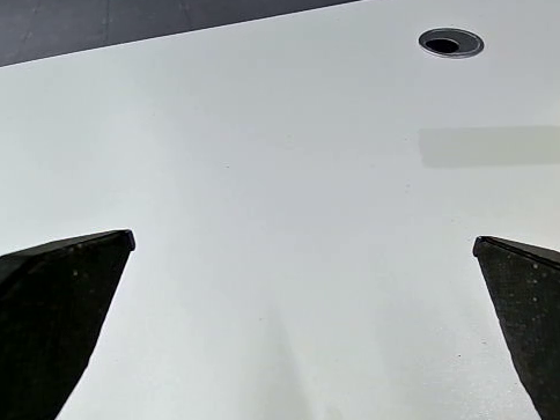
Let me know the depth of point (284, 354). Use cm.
15.9
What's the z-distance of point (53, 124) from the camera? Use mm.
298
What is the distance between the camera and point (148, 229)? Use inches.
8.5
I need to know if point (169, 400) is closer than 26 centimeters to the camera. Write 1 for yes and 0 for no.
1
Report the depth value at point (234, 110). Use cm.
28.7
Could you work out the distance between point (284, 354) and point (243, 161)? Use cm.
13.5
